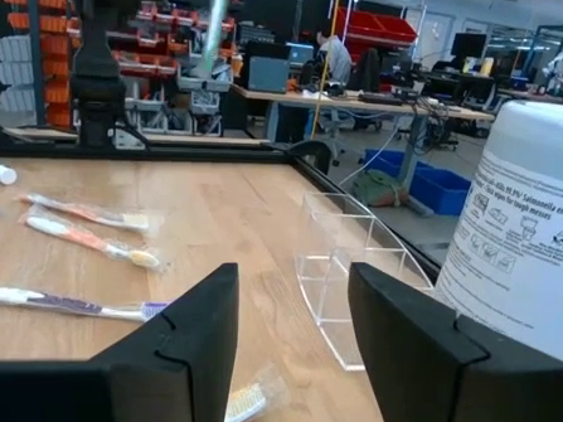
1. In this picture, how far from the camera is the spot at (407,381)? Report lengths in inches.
Its depth is about 3.0in.
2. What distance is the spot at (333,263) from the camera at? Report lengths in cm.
Depth: 46.9cm.
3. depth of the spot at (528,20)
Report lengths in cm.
The depth is 490.0cm.
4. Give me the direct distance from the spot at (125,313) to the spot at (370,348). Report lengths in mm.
Straight line: 287mm.
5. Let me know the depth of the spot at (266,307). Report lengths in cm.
Approximately 37.6cm.
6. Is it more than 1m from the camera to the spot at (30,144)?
No
